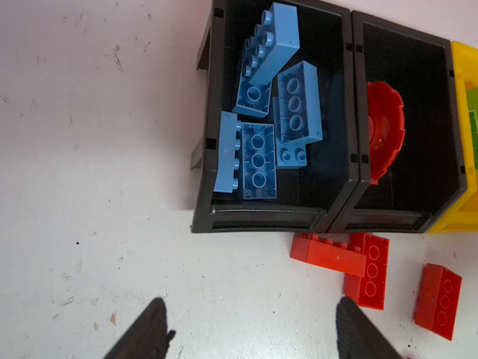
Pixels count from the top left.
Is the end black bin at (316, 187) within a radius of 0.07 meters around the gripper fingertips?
Nope
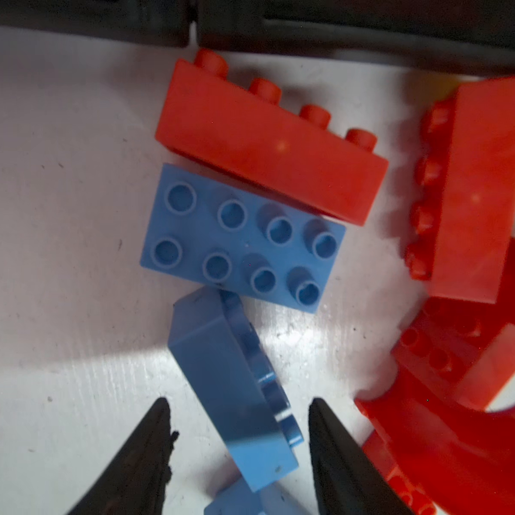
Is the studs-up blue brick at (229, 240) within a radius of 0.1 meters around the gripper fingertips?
Yep
